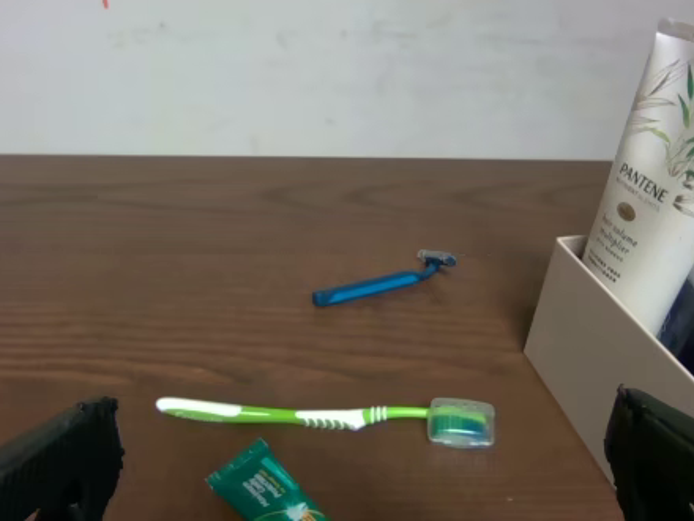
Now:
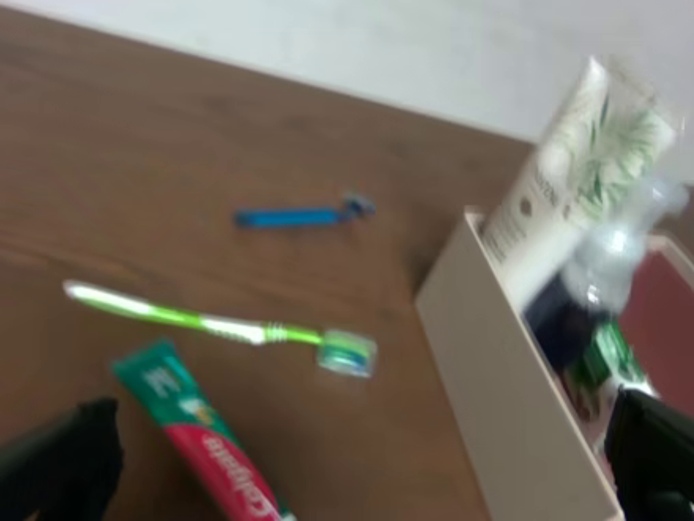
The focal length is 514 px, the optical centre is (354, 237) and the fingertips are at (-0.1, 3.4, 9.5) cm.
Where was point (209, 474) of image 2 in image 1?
out of view
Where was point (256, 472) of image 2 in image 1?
out of view
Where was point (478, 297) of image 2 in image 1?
[597, 323]
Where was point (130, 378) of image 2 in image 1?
[226, 489]
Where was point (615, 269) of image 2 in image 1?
out of view
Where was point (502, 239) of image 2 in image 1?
[608, 254]
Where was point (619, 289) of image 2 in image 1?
out of view
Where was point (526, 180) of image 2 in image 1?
[617, 184]
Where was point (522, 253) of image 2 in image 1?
[638, 263]
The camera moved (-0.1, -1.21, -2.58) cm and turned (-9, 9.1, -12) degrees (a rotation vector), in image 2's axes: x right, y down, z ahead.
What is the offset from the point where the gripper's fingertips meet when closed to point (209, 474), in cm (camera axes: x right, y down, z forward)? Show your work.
Match in image 1: out of view, so can't triangulate
Depth by eye ≈ 24.5 cm
Right of the camera = (x − centre x) × depth / focal length = (209 − 354) × 24.5 / 514 = -6.9 cm
Down from the camera = (y − centre y) × depth / focal length = (474 − 237) × 24.5 / 514 = 11.3 cm
From the fingertips = (right, down, depth) − fingertips = (-6.9, 11.3, 24.5) − (-0.1, 3.4, 9.5) = (-6.8, 7.9, 15.0) cm
Would closing now pinch that exact spot? no
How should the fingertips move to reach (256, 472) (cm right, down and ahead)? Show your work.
Match in image 1: out of view, so can't triangulate
Depth by eye ≈ 25.0 cm
Right of the camera = (x − centre x) × depth / focal length = (256 − 354) × 25.0 / 514 = -4.8 cm
Down from the camera = (y − centre y) × depth / focal length = (472 − 237) × 25.0 / 514 = 11.4 cm
From the fingertips = (right, down, depth) − fingertips = (-4.8, 11.4, 25.0) − (-0.1, 3.4, 9.5) = (-4.7, 8.0, 15.5) cm
Would closing now pinch that exact spot? no
